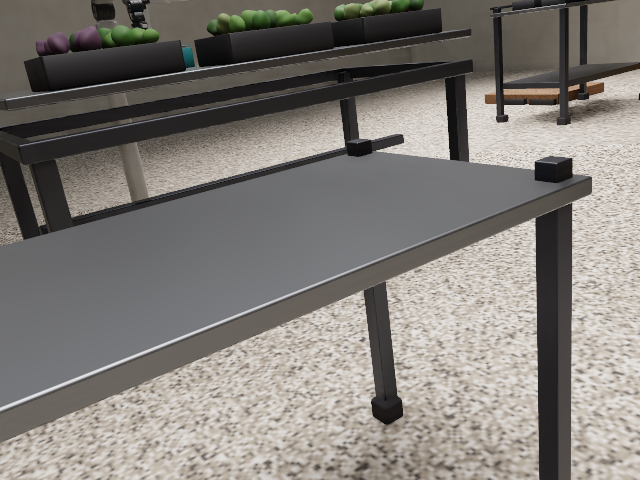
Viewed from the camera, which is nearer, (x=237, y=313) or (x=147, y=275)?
(x=237, y=313)

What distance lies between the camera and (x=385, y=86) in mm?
2400

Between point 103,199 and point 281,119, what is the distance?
3.557m

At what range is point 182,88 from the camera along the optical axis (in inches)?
355.53

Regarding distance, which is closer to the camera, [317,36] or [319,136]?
[317,36]

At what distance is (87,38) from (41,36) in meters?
7.011

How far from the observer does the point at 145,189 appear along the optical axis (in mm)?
3299

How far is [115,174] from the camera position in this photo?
524.9 centimetres

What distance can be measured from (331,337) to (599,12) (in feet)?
26.922

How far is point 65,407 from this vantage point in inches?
19.71

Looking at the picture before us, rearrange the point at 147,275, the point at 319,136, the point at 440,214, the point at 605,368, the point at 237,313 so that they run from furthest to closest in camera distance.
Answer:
1. the point at 319,136
2. the point at 605,368
3. the point at 440,214
4. the point at 147,275
5. the point at 237,313

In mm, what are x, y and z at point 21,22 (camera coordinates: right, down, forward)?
(-3855, -2809, 7666)

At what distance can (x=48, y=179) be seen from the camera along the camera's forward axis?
1778 mm

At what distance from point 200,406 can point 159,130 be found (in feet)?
2.893

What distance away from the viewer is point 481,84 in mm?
8270

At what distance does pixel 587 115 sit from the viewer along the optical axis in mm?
4956

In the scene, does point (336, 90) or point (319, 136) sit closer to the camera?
point (336, 90)

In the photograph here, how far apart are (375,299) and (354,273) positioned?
0.709m

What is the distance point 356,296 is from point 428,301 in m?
0.266

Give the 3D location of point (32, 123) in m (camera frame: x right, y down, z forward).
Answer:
(-1.216, -0.493, 2.511)

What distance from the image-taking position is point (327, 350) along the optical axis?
180.5 centimetres

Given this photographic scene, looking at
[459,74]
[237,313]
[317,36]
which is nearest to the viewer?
[237,313]

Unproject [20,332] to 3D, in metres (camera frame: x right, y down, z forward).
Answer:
(-0.308, 0.095, 0.610)
